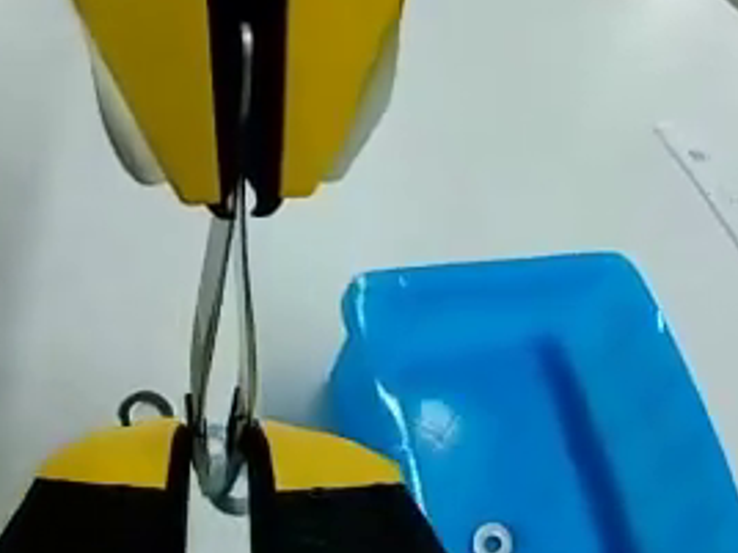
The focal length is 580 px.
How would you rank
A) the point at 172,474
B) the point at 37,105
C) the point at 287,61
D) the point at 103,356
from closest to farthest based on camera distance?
the point at 287,61, the point at 172,474, the point at 103,356, the point at 37,105

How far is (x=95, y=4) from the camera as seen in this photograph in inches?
1.69

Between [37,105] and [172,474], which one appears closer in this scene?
[172,474]

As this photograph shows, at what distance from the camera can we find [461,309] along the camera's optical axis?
202 millimetres

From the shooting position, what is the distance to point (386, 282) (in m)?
0.179

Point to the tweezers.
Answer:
(224, 276)

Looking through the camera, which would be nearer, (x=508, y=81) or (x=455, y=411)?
(x=455, y=411)

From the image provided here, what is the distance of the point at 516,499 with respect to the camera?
0.200m

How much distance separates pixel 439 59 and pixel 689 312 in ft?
0.777

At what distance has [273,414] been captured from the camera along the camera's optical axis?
199mm

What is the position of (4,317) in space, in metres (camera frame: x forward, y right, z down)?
(0.186, -0.133, 0.020)

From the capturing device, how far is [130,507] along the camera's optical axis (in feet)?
0.251

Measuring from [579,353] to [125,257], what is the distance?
0.632 feet

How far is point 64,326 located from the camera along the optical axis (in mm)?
193

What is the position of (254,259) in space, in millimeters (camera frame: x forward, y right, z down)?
(238, -47, -7)

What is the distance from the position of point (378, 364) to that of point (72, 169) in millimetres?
173

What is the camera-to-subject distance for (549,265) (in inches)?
8.08

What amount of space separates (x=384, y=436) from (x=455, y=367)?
0.072 m
